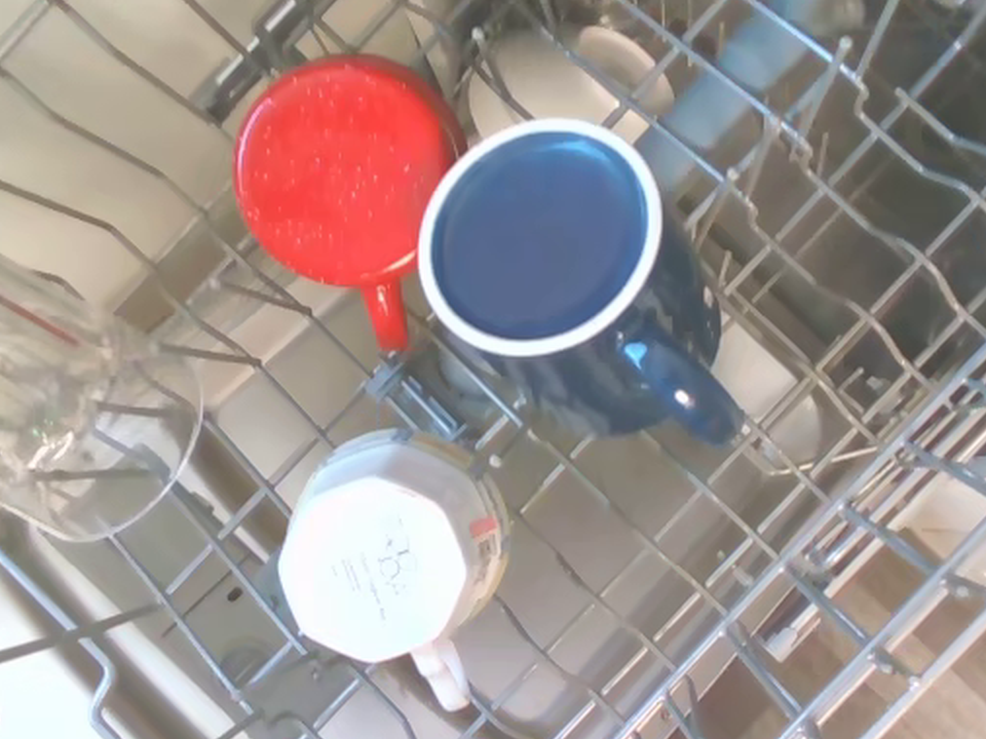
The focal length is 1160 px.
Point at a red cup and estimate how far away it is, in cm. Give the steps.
Position in the image: (340, 168)
Edges: (310, 279), (376, 54)
Size in the image = sqrt((376 - 310)**2 + (279 - 54)**2) = 234 px
Real size ~ 8.3 cm
Depth = focal length * real size / size in the image = 1160 * 8.3 / 234 = 41.1 cm
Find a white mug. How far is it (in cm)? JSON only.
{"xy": [392, 544], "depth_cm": 37.6}
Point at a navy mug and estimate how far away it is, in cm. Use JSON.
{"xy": [566, 272], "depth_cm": 37.8}
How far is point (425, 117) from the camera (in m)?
0.41
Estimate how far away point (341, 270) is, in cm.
42.2
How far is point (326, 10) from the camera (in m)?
0.52
